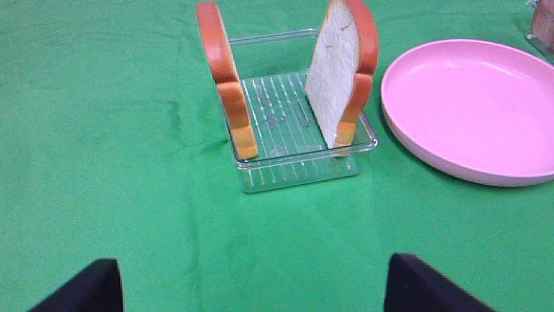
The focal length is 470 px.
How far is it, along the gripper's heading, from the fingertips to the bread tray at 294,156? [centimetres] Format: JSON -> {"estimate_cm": 28.8}
